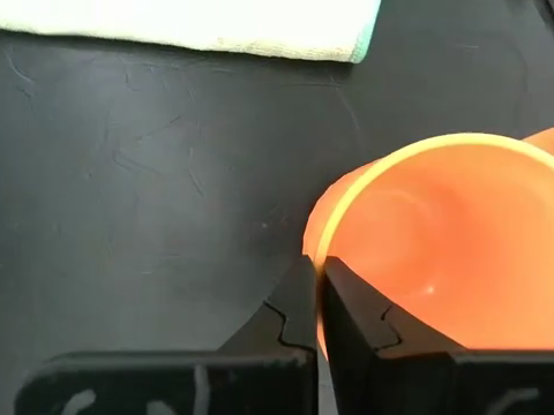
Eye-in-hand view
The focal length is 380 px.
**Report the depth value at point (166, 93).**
7.7 inches

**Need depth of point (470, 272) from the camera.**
6.1 inches

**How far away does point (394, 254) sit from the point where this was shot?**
7.2 inches

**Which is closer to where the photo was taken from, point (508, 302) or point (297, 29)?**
point (508, 302)

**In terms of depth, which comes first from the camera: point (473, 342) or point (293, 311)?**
point (293, 311)

